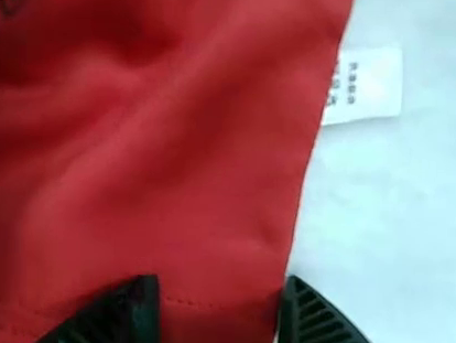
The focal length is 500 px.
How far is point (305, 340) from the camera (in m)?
0.101
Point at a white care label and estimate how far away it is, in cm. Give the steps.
Position in the image: (362, 87)
Opposite edges: (330, 86), (402, 86)
Apparent size = 402 - 330 = 72 px
Real size ≈ 1.4 cm
Distance = focal length × real size / apparent size = 500 × 1.4 / 72 = 9.7 cm
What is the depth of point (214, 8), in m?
0.097
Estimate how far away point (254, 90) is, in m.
0.103
